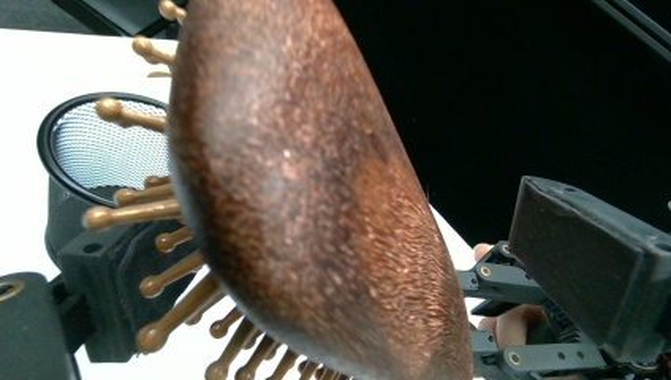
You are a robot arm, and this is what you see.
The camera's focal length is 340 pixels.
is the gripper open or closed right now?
the gripper is open, with its two jaws spread well apart.

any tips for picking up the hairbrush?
grip it by its solid wooden part and avoid pressing on the pins so they don't bend.

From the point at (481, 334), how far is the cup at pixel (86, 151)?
251 mm.

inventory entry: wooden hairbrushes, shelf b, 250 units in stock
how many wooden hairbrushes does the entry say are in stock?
the entry lists 250 units in stock.

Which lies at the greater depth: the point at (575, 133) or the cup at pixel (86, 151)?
The point at (575, 133).

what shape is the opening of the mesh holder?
round

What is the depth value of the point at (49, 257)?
222 mm.

